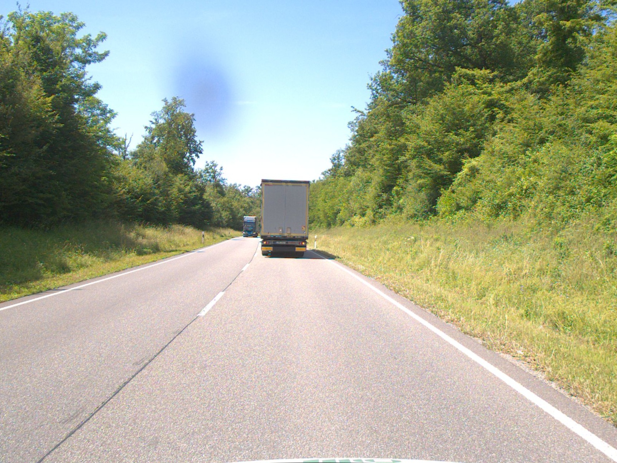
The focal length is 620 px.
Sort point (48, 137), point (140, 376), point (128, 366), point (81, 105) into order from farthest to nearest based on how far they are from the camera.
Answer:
point (81, 105)
point (48, 137)
point (128, 366)
point (140, 376)

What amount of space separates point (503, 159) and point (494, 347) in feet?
83.4

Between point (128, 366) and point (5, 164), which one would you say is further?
point (5, 164)

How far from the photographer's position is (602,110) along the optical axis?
951 inches

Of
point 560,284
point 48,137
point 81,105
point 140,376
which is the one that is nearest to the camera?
point 140,376

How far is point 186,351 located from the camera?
7845 millimetres

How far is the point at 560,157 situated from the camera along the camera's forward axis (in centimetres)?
2814

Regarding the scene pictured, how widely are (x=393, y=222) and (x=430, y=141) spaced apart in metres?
16.3

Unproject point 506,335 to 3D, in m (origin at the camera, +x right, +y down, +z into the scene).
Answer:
(2.94, 1.48, 9.23)

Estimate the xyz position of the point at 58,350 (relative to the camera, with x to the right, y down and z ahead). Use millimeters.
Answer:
(-3181, 1438, 7989)

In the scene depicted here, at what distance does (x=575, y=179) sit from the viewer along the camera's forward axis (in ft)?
75.7

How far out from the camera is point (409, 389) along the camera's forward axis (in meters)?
6.02

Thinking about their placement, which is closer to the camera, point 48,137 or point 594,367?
point 594,367

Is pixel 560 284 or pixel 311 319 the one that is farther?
pixel 560 284

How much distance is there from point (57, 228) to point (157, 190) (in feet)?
102

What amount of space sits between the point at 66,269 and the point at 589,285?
17.4 metres

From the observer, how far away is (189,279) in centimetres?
1920

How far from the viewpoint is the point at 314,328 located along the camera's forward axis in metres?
9.71

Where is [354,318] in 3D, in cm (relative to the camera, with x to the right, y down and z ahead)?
(82, 146, 1098)

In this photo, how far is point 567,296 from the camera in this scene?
12.4m

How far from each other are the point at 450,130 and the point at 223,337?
36.2m

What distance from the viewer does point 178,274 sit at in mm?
20671

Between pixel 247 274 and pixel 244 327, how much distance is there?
1114 cm
